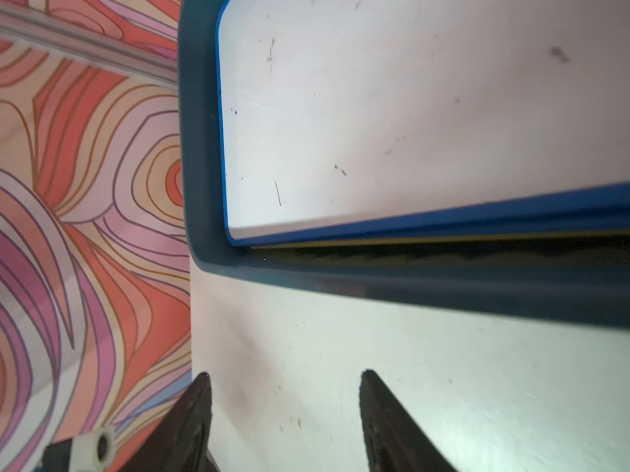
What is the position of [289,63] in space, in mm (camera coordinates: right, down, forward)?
(-18, -111, 182)

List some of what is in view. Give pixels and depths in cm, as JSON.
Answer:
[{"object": "tub wall", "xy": [201, 163], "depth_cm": 25.3}]

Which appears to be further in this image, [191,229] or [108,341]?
[108,341]

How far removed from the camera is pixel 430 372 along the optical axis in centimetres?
15.9

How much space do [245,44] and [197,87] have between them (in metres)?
0.069

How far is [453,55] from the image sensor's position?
0.362 ft

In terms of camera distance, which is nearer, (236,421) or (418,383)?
(418,383)

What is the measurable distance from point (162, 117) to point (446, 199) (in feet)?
1.652

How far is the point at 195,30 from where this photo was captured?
258 millimetres

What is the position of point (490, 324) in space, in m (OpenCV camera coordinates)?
(0.084, 0.040, 0.138)

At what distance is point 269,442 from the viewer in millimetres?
280

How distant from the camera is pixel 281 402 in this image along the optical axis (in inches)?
10.38

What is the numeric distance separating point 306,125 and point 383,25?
2.47 inches

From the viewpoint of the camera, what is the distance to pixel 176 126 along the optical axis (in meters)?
0.466

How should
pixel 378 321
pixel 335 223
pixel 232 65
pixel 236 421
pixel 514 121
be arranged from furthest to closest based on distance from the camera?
pixel 236 421 > pixel 232 65 > pixel 378 321 > pixel 335 223 > pixel 514 121

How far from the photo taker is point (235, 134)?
24.2 cm

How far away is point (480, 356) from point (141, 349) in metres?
0.517

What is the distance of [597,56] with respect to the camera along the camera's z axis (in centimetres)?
8.4
